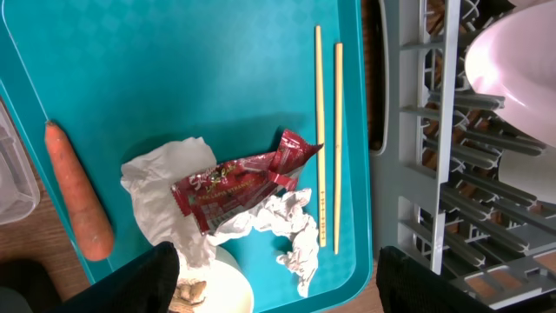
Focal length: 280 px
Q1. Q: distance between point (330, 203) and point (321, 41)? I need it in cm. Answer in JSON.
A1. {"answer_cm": 17.4}

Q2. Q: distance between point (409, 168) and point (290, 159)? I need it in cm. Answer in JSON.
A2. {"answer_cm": 10.9}

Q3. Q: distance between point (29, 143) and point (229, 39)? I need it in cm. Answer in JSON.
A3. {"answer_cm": 18.7}

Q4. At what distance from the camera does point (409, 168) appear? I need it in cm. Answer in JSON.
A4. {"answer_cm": 25.6}

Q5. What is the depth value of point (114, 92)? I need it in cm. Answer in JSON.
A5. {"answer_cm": 24.3}

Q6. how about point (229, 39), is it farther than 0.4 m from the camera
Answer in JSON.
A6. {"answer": false}

